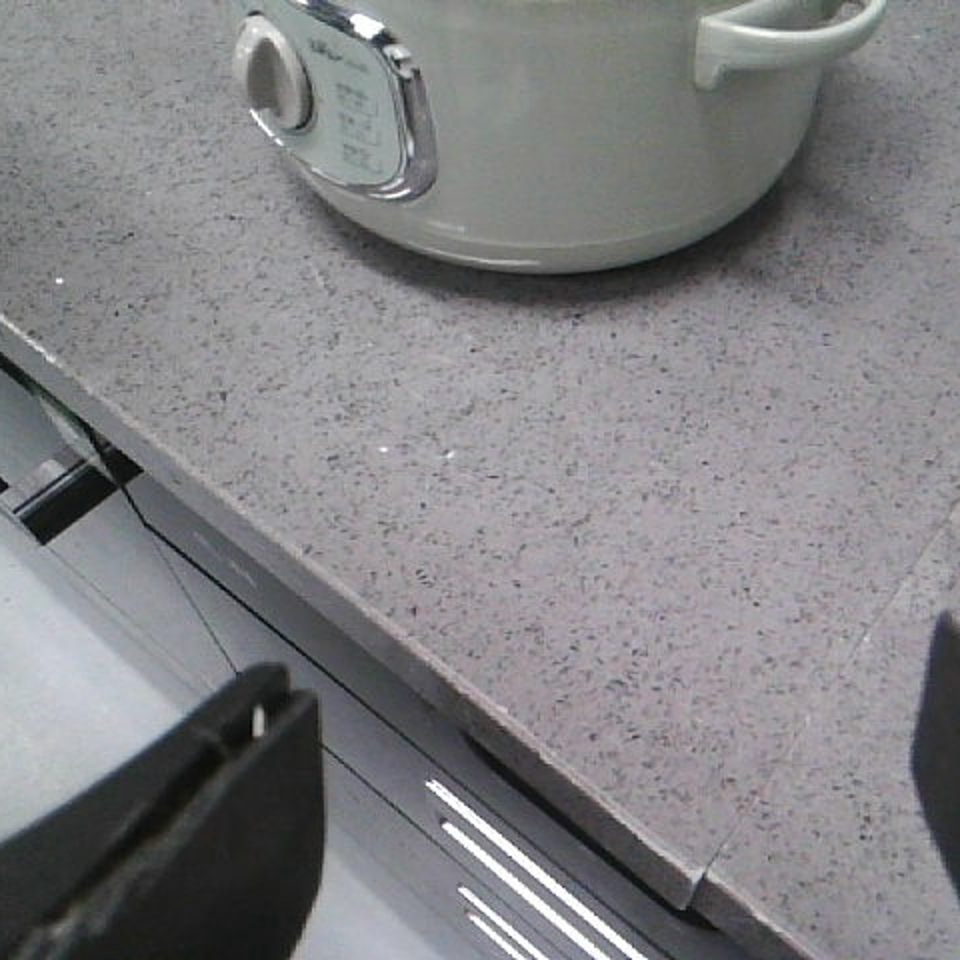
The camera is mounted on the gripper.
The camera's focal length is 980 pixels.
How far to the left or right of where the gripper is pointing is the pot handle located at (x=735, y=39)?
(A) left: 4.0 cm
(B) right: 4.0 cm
B
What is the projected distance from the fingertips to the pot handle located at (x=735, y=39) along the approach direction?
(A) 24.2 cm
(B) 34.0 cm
A
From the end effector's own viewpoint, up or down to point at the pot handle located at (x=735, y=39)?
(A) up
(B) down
A
